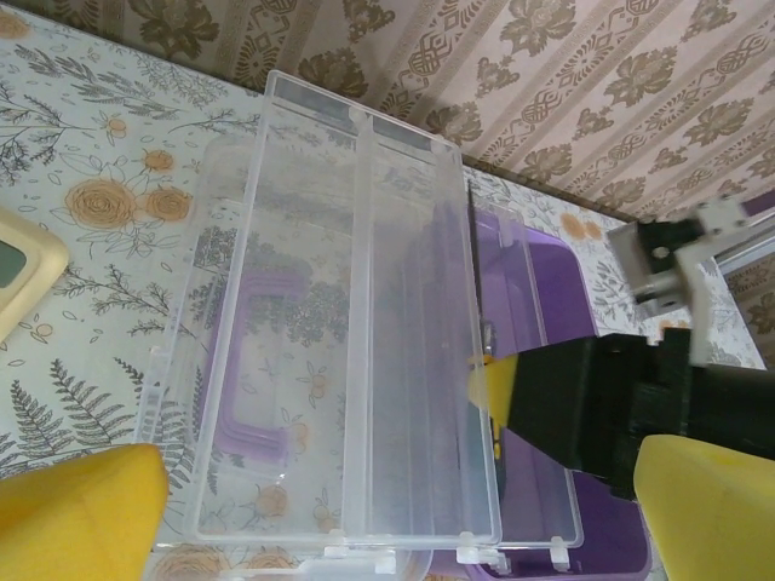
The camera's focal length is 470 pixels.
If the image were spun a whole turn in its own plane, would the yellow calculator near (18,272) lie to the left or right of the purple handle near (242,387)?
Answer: Left
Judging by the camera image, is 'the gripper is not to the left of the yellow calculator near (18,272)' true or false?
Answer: True
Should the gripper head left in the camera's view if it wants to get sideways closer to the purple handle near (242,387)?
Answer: Yes
